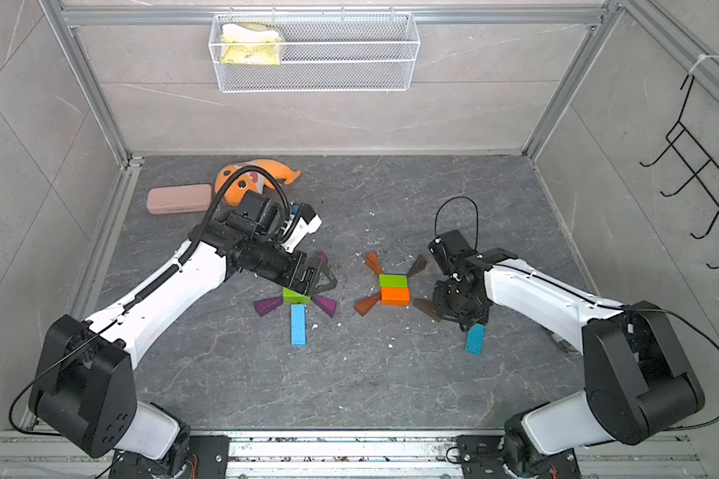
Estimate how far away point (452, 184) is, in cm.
116.7
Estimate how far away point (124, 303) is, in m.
0.48
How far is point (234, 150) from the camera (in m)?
1.26
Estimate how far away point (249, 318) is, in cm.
92.0
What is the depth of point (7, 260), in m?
0.80
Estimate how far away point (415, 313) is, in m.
0.93
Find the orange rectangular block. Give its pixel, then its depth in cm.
(390, 296), 91.7 cm
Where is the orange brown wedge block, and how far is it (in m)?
(371, 260), 0.988 m
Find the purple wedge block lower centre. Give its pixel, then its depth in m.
(329, 306), 0.920 m
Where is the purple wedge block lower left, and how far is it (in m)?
(263, 306), 0.919 m
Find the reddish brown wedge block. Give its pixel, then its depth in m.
(363, 306), 0.912 m
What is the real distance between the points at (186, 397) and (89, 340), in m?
0.43
